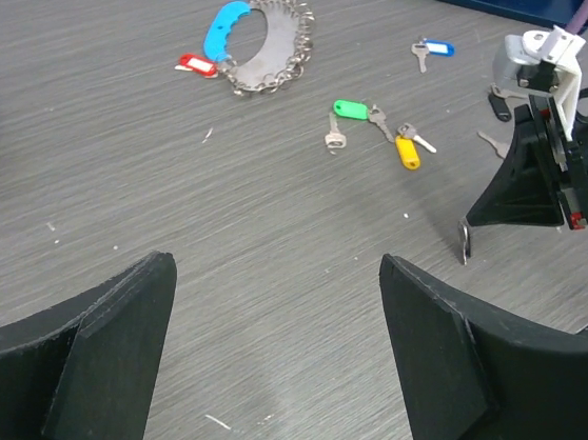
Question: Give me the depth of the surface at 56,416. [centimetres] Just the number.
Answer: 7.1

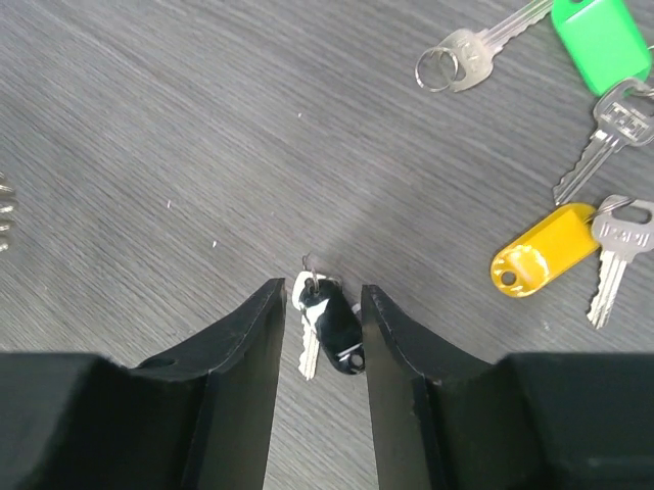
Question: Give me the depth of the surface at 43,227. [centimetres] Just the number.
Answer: 23.8

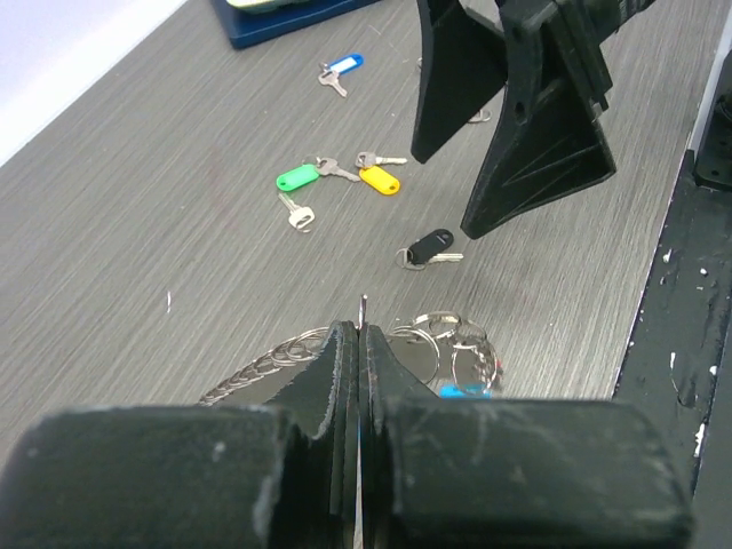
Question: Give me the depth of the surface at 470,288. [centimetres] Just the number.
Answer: 38.5

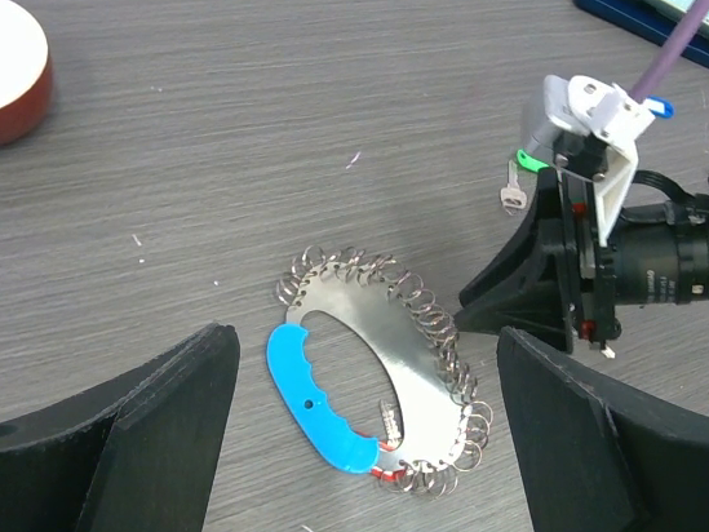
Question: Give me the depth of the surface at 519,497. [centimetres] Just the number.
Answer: 34.6

